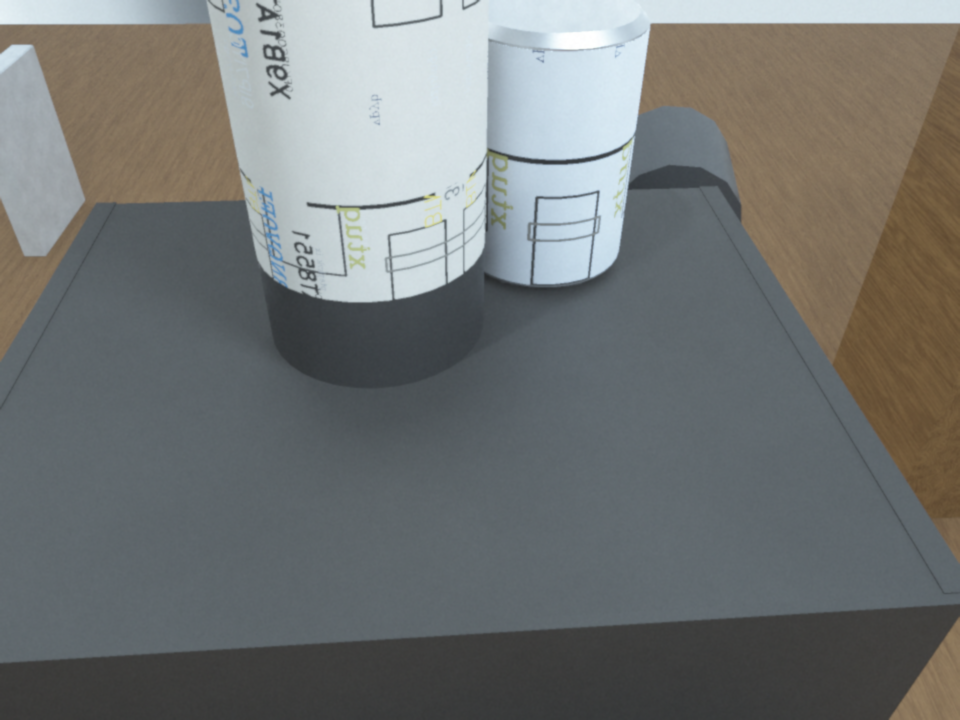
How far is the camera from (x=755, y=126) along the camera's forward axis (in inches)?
149.20

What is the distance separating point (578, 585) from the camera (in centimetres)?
23.7

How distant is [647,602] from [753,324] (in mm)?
150

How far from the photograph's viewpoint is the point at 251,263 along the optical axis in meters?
0.370

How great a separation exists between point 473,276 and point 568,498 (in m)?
0.091

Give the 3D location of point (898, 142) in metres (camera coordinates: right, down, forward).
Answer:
(1.907, -0.991, 3.668)

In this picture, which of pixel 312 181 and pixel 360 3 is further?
pixel 312 181

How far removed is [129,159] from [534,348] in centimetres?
359.1

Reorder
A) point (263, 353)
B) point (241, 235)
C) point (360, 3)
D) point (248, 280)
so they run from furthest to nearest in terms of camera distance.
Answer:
point (241, 235) → point (248, 280) → point (263, 353) → point (360, 3)

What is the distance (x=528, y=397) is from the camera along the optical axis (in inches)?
11.85

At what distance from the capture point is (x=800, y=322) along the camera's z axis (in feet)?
1.109

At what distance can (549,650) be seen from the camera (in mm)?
233

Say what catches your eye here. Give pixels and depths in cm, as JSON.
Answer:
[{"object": "can", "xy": [559, 136], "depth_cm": 30.6}]

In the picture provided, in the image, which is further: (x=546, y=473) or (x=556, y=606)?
(x=546, y=473)

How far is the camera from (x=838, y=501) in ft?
0.864

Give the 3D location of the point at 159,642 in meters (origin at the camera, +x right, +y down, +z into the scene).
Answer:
(-0.088, 0.078, 0.222)

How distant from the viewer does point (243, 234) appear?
38.9 centimetres

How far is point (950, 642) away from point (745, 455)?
1.801 meters
